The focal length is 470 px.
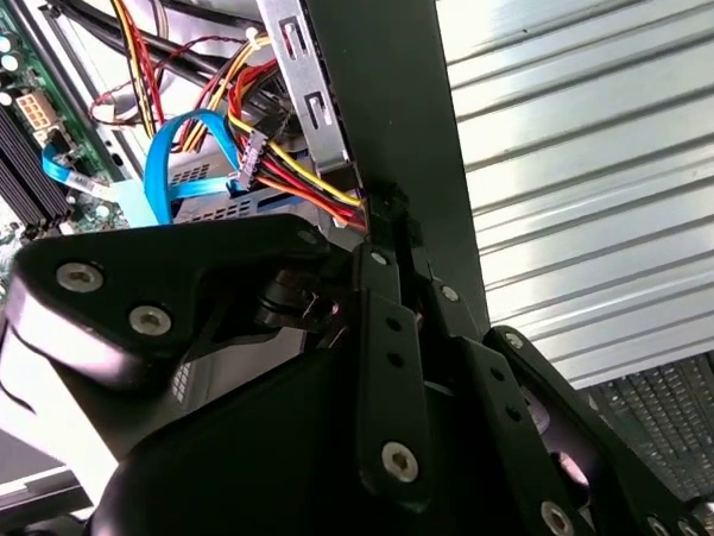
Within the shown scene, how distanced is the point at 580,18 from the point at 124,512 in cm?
36.2

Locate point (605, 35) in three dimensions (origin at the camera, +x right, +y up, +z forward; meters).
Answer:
(0.167, 0.157, 0.314)

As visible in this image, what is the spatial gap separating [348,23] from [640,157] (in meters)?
0.327

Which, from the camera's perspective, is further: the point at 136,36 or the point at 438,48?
the point at 136,36

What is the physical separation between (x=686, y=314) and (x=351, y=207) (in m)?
0.455

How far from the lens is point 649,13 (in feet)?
1.017

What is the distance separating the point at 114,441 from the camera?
0.213ft

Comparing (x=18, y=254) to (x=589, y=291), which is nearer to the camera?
(x=18, y=254)

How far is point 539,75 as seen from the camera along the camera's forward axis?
0.325 metres

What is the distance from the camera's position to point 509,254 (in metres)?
0.407

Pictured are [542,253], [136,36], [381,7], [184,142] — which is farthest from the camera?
[542,253]

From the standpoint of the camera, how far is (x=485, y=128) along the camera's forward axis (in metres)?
0.342

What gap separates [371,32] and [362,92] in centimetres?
1.7

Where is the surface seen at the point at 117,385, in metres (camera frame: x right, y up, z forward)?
(-0.036, -0.017, 0.069)

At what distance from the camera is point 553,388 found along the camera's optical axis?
0.111 meters

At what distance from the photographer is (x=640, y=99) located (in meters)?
0.343

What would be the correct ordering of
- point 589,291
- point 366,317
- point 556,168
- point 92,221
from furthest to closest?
1. point 589,291
2. point 556,168
3. point 92,221
4. point 366,317

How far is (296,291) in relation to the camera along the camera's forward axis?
0.362 feet

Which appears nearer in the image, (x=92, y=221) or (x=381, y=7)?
(x=381, y=7)

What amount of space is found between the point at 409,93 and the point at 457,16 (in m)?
0.190

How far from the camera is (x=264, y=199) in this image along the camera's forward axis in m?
0.231

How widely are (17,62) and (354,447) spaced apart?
30.2cm

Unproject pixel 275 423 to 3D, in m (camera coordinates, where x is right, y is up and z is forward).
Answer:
(-0.012, -0.023, 0.070)
